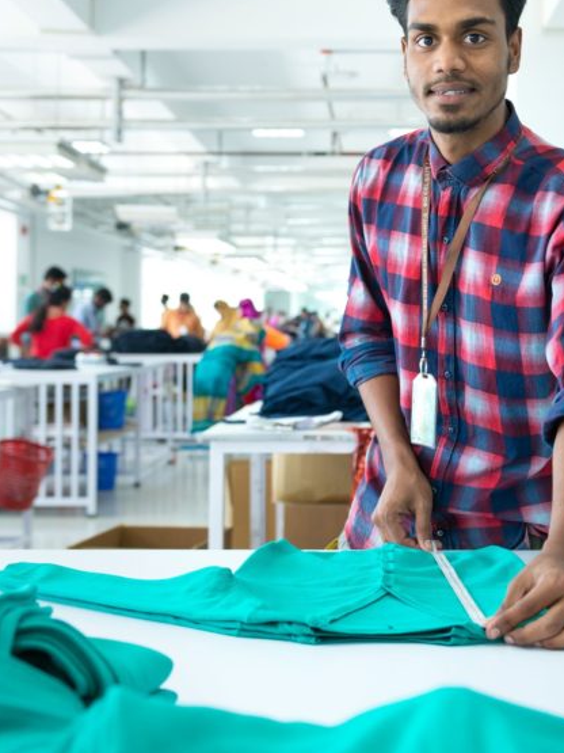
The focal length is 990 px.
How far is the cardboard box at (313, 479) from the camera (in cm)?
401.6
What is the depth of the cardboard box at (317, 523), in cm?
407.0
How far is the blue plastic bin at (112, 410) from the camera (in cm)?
740.6
